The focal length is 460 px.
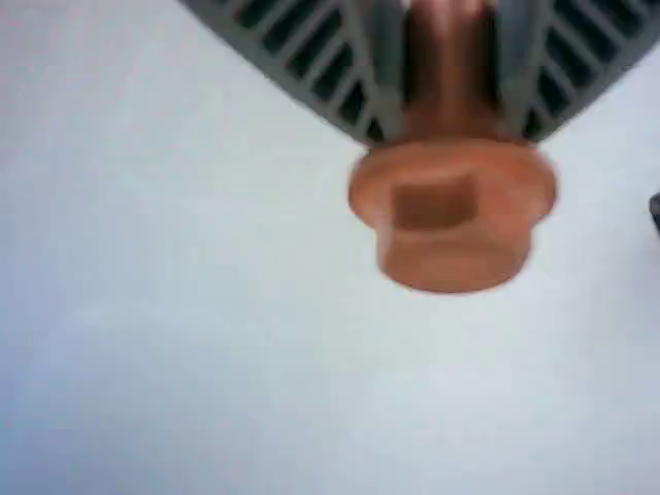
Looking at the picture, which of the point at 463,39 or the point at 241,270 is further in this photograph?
the point at 241,270

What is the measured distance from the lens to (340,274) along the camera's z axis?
0.212m

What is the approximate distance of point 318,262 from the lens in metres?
0.209

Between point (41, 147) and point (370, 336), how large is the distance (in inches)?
6.35

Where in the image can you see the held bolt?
(453, 210)

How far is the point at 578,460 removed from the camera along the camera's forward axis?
25.0 cm

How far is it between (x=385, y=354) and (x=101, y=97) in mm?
165

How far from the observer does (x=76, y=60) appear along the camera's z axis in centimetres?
17.8

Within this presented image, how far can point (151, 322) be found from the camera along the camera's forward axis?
211mm

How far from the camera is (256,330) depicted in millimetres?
216

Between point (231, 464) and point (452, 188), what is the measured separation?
211mm

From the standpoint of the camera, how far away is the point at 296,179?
0.652 ft

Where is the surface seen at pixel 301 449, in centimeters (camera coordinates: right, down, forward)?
(-1.4, 10.1, 23.4)

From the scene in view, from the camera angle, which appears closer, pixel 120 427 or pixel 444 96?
pixel 444 96

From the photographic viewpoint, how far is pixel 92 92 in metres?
0.182

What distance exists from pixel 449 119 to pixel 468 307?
0.541 feet

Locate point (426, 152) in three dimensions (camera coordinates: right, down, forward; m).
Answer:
(0.015, -0.014, 0.071)

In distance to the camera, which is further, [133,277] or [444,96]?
[133,277]
